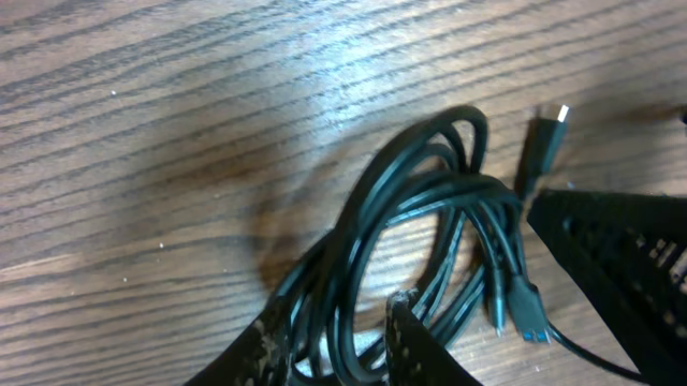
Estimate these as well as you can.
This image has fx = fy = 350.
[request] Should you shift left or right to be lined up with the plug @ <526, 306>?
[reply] Right.
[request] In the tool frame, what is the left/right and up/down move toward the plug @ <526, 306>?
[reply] Right: 8.7 cm / down: 4.7 cm.
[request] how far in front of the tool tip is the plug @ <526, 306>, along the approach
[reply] 5.3 cm.
